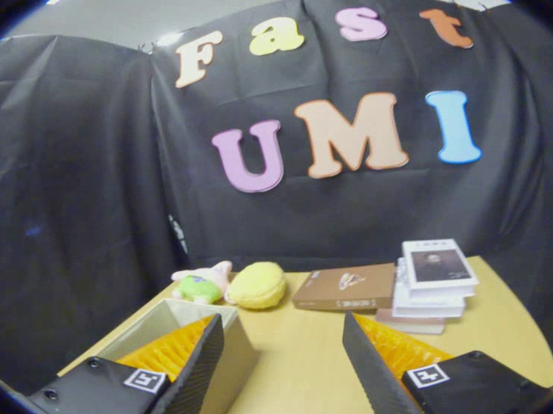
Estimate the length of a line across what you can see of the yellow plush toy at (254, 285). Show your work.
Physical size ≈ 16.0 cm
Edge pixels: (230, 285), (286, 285)
Size in pixels = 286 − 230 = 56 px
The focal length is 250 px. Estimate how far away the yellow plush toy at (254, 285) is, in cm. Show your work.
Depth = focal length × physical size / size in pixels = 250 × 16.0 / 56 = 71.4 cm
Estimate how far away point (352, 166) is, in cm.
84.0
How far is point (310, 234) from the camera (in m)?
1.002
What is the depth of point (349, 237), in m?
0.945
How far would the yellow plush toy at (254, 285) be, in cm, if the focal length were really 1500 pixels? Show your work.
Depth = focal length × physical size / size in pixels = 1500 × 16.0 / 56 = 428.6 cm
